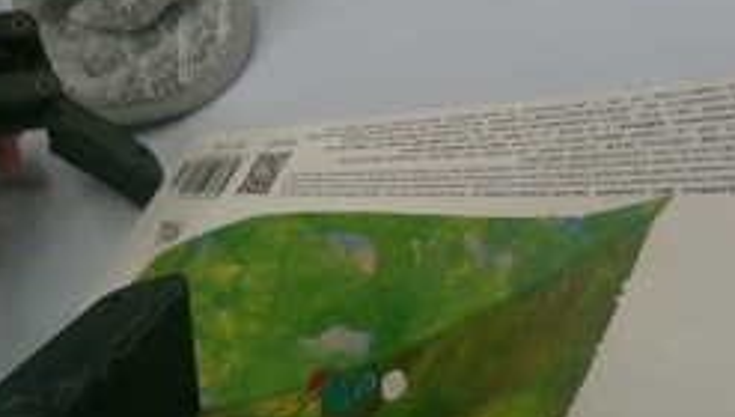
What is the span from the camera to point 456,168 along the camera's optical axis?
0.141 m

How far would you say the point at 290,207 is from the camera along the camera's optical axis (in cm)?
17.0

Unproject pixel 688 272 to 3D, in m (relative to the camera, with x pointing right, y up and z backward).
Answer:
(0.044, -0.009, -0.086)

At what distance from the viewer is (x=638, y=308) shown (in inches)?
3.41

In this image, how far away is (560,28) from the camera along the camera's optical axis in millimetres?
206

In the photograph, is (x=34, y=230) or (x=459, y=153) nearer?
(x=459, y=153)

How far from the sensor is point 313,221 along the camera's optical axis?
163 millimetres

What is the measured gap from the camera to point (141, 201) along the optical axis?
22.5 cm

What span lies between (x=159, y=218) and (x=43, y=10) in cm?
11.1

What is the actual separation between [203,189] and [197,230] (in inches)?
0.65

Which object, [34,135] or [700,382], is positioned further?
[34,135]

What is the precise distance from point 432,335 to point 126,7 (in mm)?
187

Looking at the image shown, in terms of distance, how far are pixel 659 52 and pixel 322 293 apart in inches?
4.74

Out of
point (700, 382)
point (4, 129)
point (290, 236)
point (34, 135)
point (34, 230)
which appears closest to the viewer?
point (700, 382)

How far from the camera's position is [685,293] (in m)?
0.084

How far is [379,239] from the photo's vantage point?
0.146 m

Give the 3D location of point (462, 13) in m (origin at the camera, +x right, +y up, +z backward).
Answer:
(0.033, 0.066, -0.227)

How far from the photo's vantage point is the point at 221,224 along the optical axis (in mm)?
180

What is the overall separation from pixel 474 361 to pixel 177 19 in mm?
197

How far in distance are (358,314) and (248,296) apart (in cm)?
4.0

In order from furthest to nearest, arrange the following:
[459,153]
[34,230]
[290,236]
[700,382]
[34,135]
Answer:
[34,135]
[34,230]
[290,236]
[459,153]
[700,382]

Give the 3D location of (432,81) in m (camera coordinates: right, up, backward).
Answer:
(0.022, 0.040, -0.212)

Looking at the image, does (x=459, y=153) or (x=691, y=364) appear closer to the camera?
(x=691, y=364)
